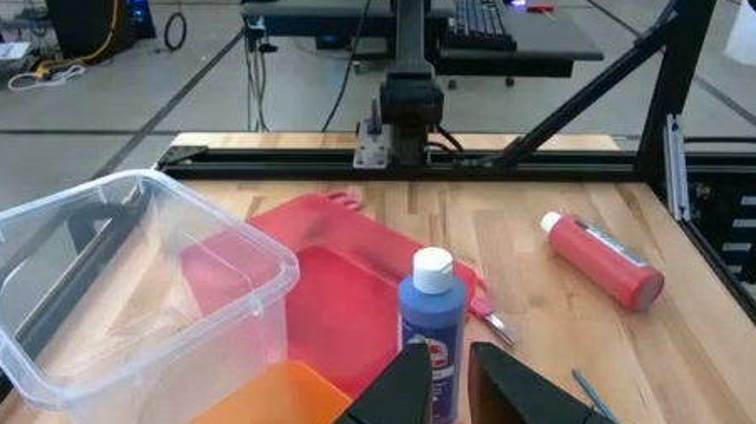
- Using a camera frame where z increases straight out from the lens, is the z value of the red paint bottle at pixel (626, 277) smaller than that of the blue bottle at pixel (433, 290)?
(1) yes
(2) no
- (2)
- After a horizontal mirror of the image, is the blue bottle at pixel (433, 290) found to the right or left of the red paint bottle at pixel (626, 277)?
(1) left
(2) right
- (2)
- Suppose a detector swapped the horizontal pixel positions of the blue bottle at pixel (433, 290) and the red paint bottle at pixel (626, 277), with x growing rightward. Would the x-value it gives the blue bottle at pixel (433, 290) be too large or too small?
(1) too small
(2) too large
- (2)
